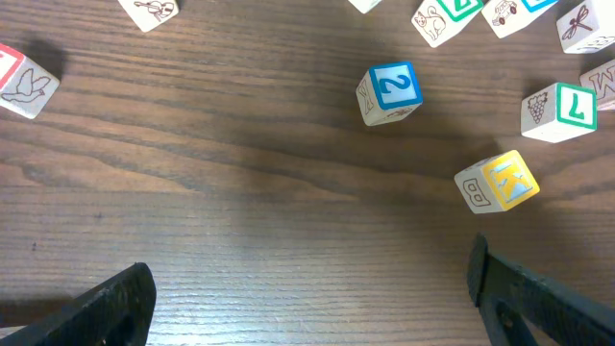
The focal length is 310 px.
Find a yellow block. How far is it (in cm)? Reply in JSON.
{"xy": [511, 181], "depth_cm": 19.1}
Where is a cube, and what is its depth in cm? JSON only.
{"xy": [443, 15], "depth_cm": 21.4}
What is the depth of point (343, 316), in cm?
19.4
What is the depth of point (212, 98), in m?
0.211
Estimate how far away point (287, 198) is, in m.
0.204
